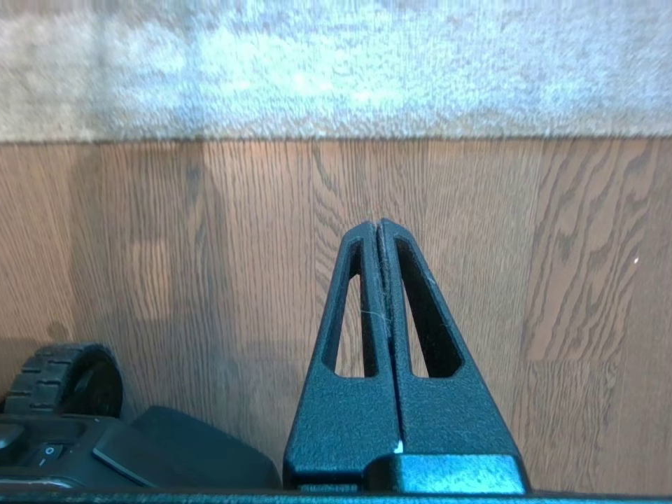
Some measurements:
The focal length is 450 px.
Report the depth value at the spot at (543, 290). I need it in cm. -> Roughly 52.2 cm.
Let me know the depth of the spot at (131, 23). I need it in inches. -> Roughly 18.0 in.
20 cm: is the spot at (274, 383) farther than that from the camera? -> Yes.
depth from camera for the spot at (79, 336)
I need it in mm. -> Roughly 568 mm.
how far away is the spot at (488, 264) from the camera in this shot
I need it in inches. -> Roughly 20.3 in.
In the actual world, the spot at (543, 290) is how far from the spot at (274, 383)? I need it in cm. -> Roughly 34.7 cm.
